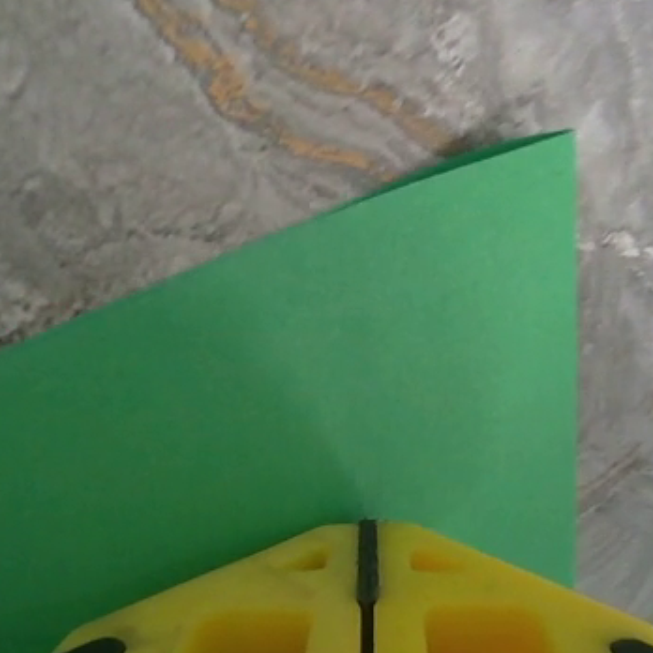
1. Sighting down the gripper, is the thin bright green paper sheet near (x=374, y=361) within 0.01m of that line? Yes or no?
no
